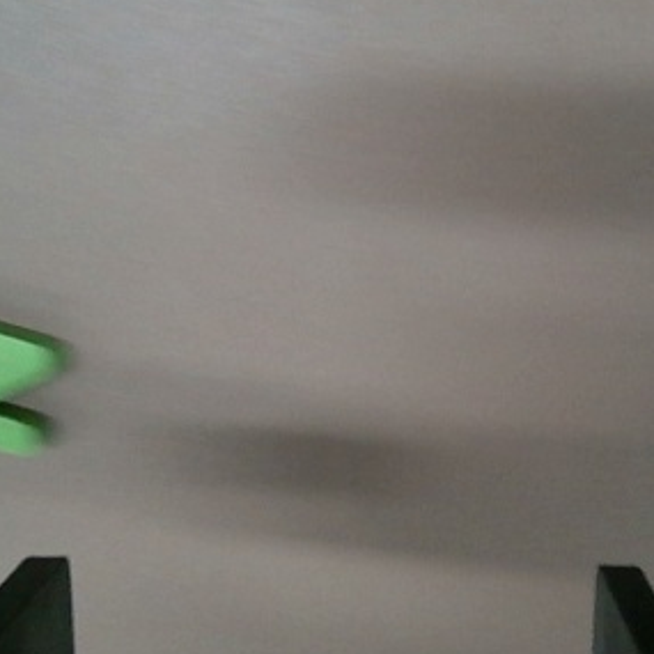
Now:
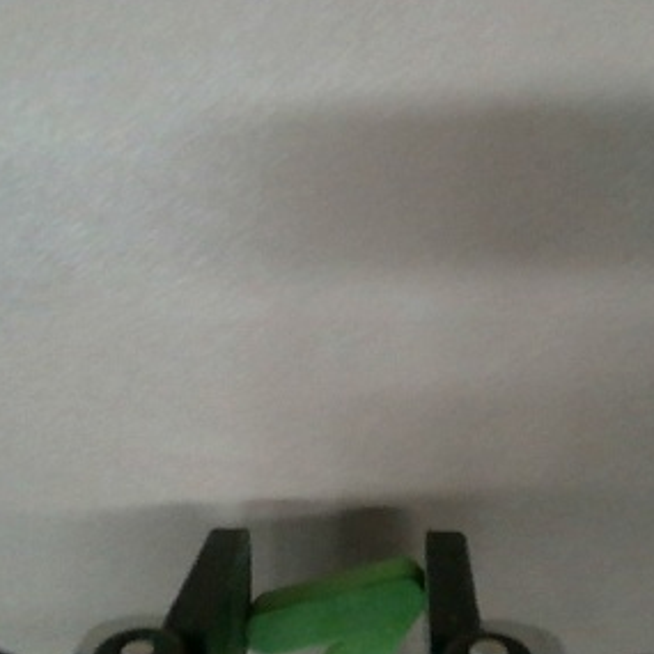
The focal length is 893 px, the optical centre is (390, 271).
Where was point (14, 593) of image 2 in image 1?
out of view
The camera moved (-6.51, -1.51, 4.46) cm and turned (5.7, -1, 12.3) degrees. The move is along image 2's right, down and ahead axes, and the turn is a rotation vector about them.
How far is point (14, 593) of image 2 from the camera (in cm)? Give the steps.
In image 1: out of view, so can't triangulate
Estimated depth ≈ 16.9 cm
